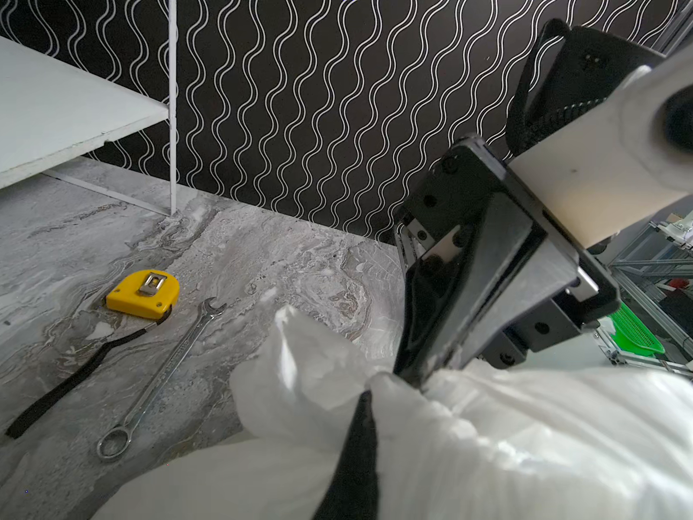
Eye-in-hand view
**If the gripper needs to reach the yellow tape measure, does it go left or right from the camera's viewpoint?**
left

**To set a cup down right next to the yellow tape measure, which side of the image should it go on, right or left?**
left

